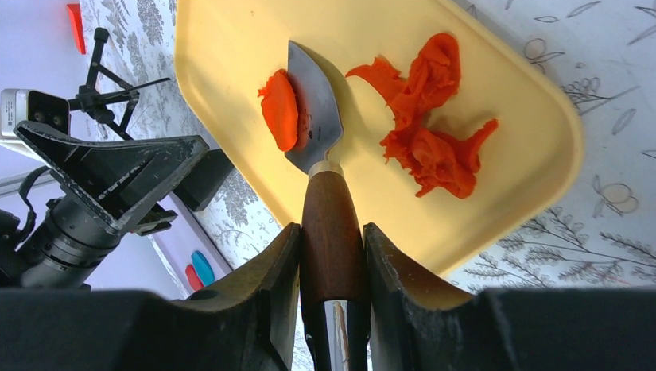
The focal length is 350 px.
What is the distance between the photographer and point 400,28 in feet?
0.583

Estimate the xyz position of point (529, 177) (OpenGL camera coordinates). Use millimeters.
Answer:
(95, 4, -160)

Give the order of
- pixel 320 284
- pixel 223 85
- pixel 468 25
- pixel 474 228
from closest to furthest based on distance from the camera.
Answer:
pixel 320 284
pixel 468 25
pixel 474 228
pixel 223 85

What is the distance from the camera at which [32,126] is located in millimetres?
238

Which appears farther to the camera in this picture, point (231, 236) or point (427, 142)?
point (231, 236)

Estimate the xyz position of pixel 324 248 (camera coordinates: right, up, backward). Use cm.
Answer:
(-0.1, -2.2, -12.3)

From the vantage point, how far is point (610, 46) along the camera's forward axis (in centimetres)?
12.5

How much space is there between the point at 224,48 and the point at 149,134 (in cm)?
29.2

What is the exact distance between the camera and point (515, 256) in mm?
179

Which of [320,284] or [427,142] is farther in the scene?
[427,142]

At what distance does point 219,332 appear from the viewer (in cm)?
4.8

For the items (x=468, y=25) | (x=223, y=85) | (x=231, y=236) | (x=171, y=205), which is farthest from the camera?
(x=171, y=205)

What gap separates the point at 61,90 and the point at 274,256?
781 mm

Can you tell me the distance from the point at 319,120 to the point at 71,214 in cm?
21.8

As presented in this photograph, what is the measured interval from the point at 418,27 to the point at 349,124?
0.246 feet

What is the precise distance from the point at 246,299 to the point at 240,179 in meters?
0.307

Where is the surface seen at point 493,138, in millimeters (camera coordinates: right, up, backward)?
(81, 23, -165)

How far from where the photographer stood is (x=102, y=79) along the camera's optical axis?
0.599m

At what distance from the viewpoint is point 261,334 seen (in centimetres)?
6.3

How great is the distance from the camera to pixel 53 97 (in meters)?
0.302

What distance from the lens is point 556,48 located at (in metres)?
0.136

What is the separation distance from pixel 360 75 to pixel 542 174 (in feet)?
0.364
